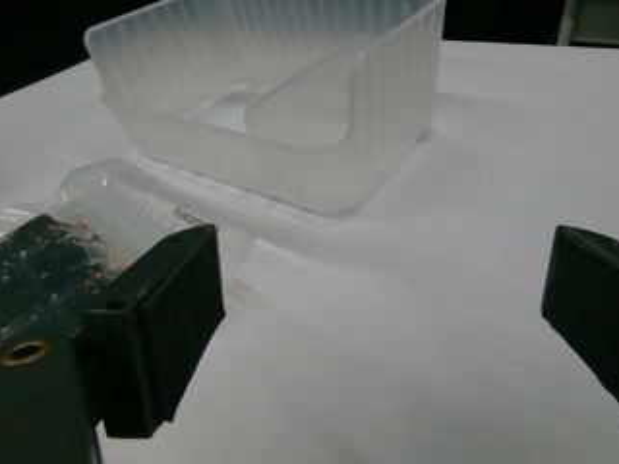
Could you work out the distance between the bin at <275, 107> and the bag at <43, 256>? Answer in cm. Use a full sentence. The direct distance between the bin at <275, 107> and the bag at <43, 256> works out to 15.4 cm.
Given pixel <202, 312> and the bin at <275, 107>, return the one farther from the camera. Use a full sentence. As for pixel <202, 312> and the bin at <275, 107>, the farther away is the bin at <275, 107>.
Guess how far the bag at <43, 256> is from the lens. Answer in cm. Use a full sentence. The range from the camera to the bag at <43, 256> is 24.5 cm.
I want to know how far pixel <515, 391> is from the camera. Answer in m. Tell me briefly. Pixel <515, 391> sits 0.157 m from the camera.
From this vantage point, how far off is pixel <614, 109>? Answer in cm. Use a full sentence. Seen from the camera, pixel <614, 109> lies at a depth of 28.2 cm.
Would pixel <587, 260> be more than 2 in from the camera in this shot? yes
